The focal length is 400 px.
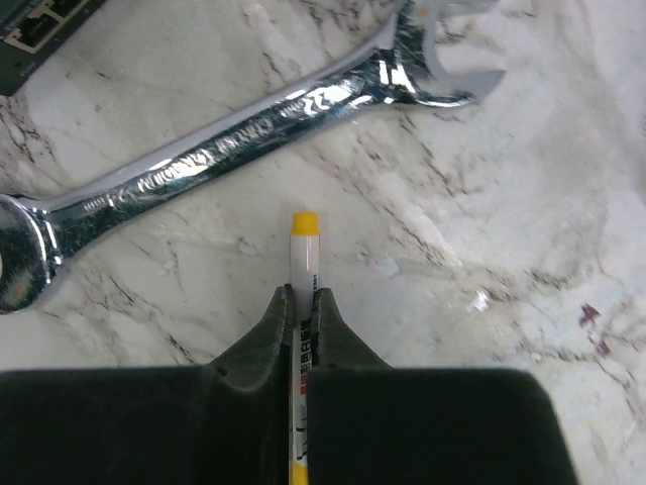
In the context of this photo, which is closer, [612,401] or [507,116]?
[507,116]

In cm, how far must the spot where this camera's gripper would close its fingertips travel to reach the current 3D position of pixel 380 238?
3.5

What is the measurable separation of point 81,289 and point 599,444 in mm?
227

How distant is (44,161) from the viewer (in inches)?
5.74

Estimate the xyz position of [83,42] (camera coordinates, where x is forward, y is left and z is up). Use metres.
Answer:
(0.139, 0.086, 0.072)

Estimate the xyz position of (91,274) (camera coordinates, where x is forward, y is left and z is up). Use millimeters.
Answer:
(154, 92, -11)

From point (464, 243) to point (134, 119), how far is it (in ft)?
0.435

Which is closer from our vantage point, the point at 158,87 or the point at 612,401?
the point at 158,87

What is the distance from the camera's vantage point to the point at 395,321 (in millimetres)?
159

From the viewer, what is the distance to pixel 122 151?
0.478 ft

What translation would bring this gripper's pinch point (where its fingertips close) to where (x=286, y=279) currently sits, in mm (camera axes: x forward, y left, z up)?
(6, 10, 6)

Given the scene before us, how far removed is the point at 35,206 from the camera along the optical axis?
14.3 centimetres

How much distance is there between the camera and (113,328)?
157mm

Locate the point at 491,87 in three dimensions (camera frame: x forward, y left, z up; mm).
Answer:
(143, -60, 58)

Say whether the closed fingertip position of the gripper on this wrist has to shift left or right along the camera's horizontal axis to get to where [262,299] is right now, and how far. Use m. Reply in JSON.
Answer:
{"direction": "left", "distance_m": 0.019}

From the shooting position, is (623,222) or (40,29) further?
(623,222)

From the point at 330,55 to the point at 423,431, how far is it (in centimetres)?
13.8

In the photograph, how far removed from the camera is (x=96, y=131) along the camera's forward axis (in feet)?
0.474

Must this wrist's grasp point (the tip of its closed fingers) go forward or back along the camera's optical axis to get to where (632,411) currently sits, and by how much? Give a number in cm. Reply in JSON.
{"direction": "forward", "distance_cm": 1.9}

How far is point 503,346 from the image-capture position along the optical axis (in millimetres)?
162

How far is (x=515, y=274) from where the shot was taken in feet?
0.515

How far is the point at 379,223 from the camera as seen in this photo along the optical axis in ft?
0.500

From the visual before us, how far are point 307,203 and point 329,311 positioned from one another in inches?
1.90

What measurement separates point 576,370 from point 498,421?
0.165 meters

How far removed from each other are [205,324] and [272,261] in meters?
0.038
